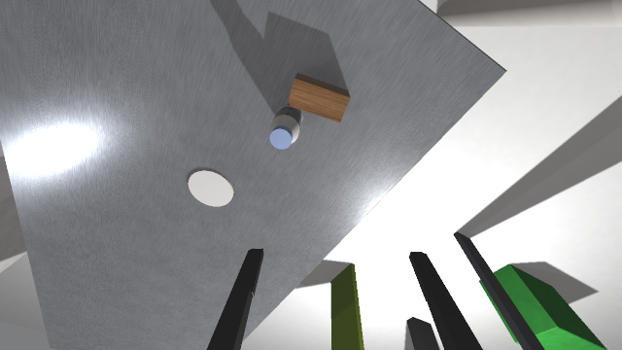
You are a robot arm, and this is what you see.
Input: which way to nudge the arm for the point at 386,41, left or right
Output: right
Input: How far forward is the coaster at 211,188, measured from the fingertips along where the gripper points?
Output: 11.4 in
